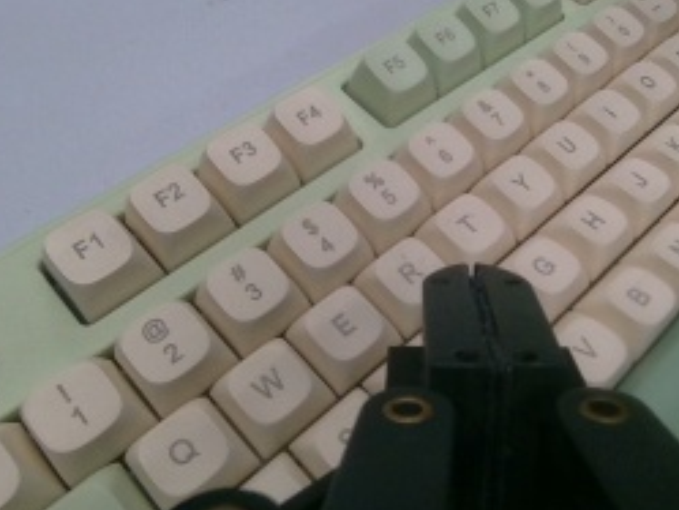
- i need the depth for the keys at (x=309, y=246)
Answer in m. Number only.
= 0.129
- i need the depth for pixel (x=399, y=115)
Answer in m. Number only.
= 0.157
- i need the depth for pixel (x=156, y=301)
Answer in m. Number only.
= 0.129
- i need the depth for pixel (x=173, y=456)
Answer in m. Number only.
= 0.108
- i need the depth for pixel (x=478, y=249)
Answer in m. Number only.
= 0.132
